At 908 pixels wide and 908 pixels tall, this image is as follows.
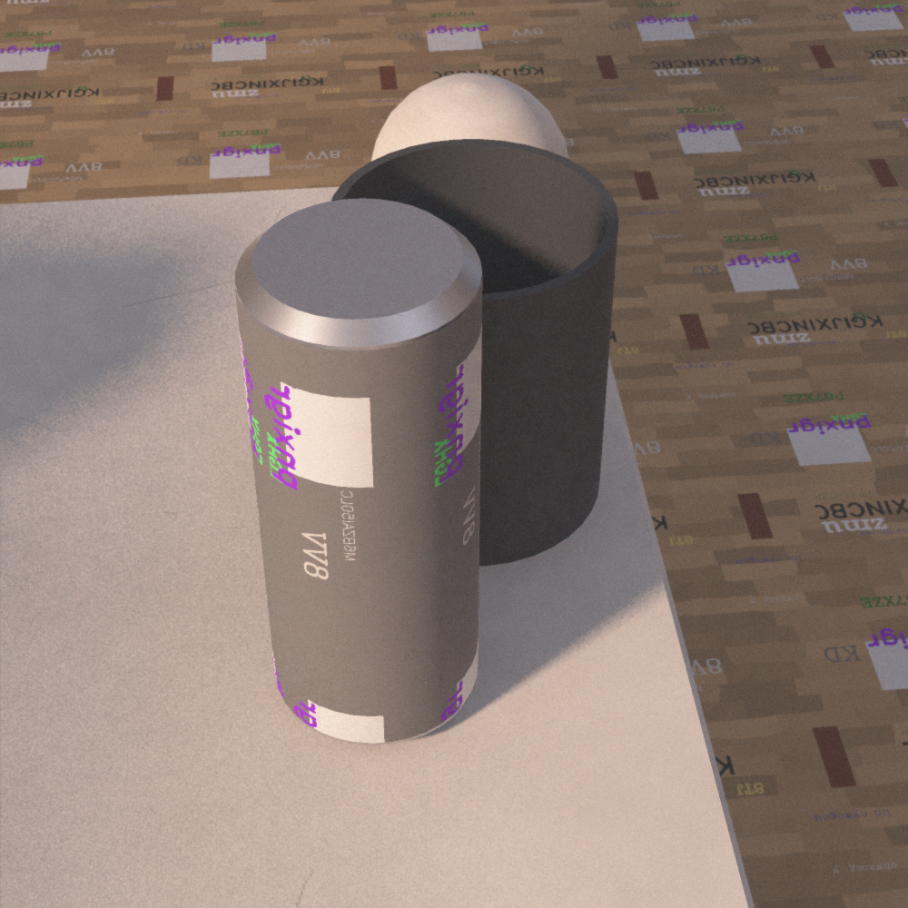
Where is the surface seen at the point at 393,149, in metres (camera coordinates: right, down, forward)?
(-0.019, -0.098, 0.560)

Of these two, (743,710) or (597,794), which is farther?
(743,710)

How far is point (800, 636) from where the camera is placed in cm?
149.6

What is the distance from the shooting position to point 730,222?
1976 mm

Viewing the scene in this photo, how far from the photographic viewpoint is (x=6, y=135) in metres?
2.122

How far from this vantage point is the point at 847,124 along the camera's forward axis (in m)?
2.139

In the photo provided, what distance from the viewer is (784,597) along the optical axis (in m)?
1.532

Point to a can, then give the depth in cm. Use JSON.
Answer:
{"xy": [367, 462], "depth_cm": 37.4}

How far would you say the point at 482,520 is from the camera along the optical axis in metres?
0.478

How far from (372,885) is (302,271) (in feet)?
0.483

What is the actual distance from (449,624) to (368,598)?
1.05 inches

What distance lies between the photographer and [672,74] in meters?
2.234

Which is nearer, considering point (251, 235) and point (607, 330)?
point (607, 330)

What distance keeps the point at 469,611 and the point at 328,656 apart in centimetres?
3.7

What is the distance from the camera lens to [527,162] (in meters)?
0.484

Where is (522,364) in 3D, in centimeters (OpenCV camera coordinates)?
(1.8, -2.3, 44.5)

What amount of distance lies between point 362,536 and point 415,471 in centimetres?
2.1

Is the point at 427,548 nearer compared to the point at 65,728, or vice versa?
the point at 427,548
